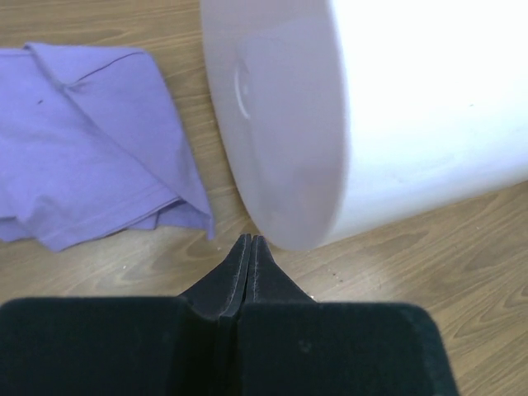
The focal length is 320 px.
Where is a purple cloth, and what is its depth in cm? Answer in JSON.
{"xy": [97, 161], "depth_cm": 27.7}
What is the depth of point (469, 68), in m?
0.12
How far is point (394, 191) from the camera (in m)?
0.14
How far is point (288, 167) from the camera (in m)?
0.18
